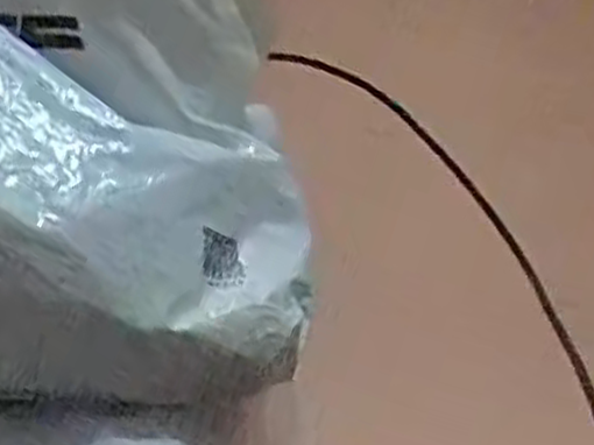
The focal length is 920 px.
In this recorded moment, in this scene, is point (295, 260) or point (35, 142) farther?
point (295, 260)

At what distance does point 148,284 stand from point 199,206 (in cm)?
5.7

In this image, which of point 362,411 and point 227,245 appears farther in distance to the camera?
point 362,411

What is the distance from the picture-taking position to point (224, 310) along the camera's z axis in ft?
1.526

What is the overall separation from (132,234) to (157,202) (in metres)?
0.025

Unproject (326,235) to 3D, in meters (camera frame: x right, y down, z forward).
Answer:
(0.025, 0.012, 0.800)

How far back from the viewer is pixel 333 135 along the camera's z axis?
0.685 m

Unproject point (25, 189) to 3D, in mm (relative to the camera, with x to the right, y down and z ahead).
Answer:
(-132, -16, 442)

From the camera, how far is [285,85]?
65.6cm

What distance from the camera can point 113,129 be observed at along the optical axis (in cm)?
48.3

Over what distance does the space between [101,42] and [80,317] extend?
17.1 centimetres

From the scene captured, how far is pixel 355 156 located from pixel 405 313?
0.204 m

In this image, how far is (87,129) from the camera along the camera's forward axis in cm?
47.8

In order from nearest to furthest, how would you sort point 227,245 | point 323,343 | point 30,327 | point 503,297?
1. point 30,327
2. point 227,245
3. point 503,297
4. point 323,343

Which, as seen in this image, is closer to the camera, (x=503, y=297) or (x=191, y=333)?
(x=191, y=333)

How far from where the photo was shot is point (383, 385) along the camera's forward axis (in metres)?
0.901

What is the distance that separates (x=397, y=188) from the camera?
71.4 cm

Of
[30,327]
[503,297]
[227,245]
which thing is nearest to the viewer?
[30,327]

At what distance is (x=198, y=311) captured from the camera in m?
0.458

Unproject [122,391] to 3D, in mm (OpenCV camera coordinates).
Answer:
(-87, 84, 455)

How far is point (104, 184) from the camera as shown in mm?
457

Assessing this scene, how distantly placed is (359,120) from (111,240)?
261mm

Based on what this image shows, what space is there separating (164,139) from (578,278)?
280mm
